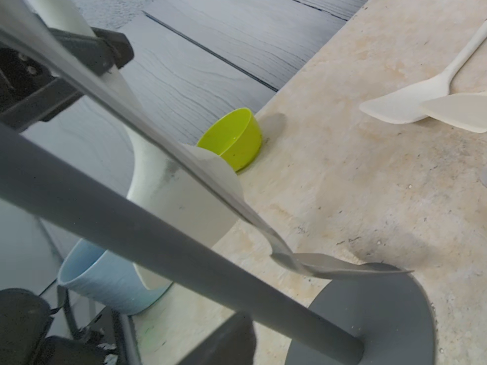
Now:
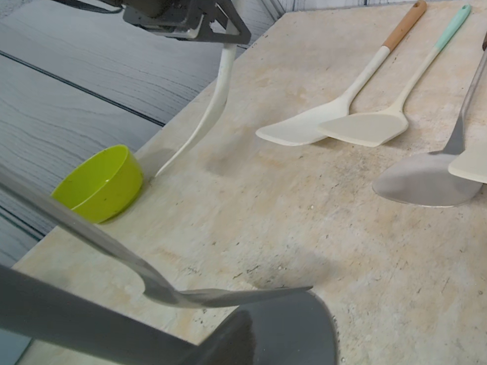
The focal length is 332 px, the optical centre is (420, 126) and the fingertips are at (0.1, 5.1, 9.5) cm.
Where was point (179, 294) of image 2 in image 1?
[297, 261]
